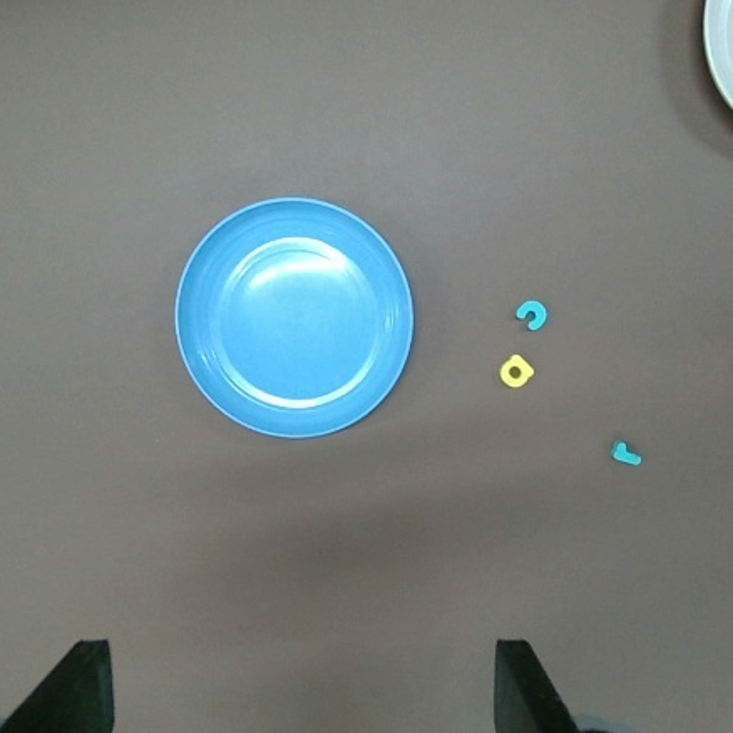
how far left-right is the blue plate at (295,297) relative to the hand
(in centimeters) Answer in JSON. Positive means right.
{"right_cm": -3.4}
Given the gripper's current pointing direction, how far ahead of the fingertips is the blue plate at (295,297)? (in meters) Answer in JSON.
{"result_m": 0.402}
